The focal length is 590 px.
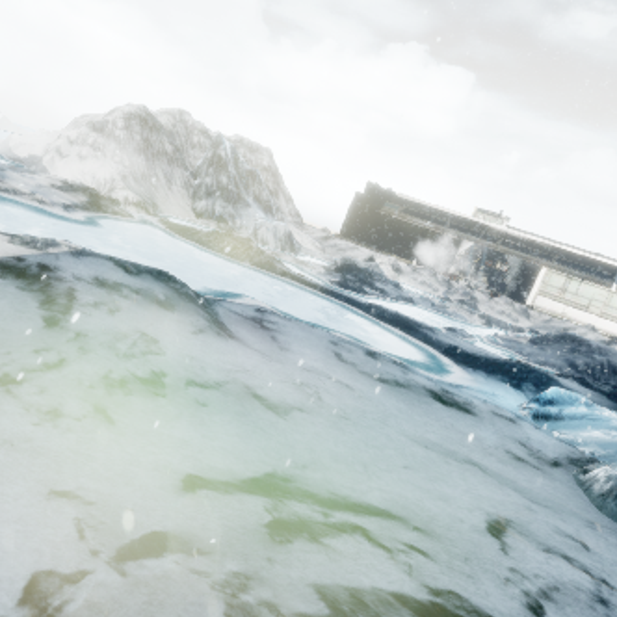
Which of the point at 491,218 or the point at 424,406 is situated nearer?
the point at 424,406

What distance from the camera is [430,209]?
47.7 meters

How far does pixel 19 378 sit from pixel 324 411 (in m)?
5.06

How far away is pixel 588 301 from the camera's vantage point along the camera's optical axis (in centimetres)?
4194

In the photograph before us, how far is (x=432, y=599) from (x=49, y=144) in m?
31.3

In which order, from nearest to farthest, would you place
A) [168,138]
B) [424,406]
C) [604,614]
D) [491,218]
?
[604,614] → [424,406] → [168,138] → [491,218]

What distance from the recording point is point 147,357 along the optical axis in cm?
895

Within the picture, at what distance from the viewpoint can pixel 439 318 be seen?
30.4 meters

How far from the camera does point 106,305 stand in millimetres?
10286

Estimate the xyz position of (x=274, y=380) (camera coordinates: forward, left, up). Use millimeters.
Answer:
(10575, 659, -1238)

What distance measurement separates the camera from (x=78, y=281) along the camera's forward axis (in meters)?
10.7

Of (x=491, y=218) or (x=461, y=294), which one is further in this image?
(x=491, y=218)

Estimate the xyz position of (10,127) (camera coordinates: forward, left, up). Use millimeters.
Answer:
(50682, 27622, 16881)

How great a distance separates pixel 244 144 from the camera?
139ft

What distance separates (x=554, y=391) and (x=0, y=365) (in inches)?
559

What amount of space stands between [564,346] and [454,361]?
10.4 m

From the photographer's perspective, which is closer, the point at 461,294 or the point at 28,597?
the point at 28,597

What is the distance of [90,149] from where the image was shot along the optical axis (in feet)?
95.9

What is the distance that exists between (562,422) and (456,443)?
503 centimetres

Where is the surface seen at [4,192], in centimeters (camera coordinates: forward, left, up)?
(1987, 1100, 423)

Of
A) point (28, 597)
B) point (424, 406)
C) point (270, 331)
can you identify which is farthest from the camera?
point (270, 331)

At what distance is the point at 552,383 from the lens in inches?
765

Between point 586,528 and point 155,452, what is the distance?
679 cm
